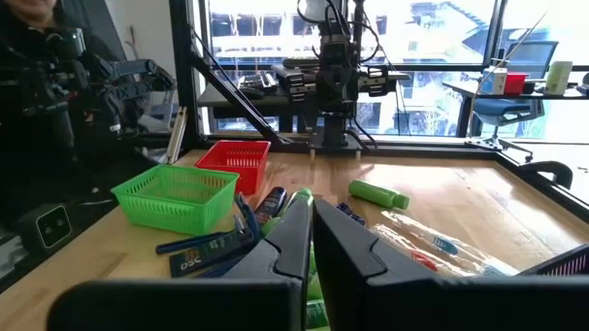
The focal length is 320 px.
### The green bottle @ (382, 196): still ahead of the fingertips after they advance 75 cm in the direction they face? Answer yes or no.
No

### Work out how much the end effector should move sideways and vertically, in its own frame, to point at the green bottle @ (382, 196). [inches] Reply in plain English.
The in-plane displacement from the gripper axis to the green bottle @ (382, 196) amounts to 5.7 in right and 7.2 in down.

